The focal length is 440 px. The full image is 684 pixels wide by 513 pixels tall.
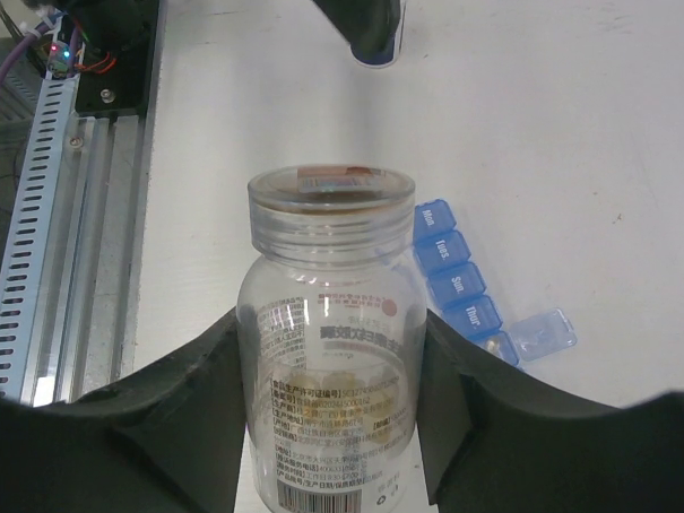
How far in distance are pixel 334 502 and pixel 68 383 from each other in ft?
1.038

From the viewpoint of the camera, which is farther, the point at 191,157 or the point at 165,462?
the point at 191,157

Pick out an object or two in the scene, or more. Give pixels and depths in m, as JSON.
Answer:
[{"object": "blue pill strip", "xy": [455, 279], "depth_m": 0.336}]

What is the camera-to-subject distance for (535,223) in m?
0.374

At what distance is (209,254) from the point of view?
1.227 feet

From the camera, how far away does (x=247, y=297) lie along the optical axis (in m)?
0.109

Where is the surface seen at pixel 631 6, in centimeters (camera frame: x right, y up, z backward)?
(30.0, 26.0, -45.9)

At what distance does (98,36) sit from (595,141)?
0.484 meters

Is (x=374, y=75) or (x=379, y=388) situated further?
(x=374, y=75)

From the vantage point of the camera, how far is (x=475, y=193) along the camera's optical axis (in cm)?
38.7

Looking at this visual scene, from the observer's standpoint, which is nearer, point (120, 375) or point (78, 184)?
point (120, 375)

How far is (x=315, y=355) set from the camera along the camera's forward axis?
9.9cm

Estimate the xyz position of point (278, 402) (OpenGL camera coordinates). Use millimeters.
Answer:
(-15, -35, -105)

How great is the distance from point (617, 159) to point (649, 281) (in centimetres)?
11.5

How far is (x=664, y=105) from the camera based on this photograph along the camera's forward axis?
413mm

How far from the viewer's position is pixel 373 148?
407 millimetres

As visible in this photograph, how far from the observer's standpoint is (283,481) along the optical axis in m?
0.113

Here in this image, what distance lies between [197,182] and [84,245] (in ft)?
0.372
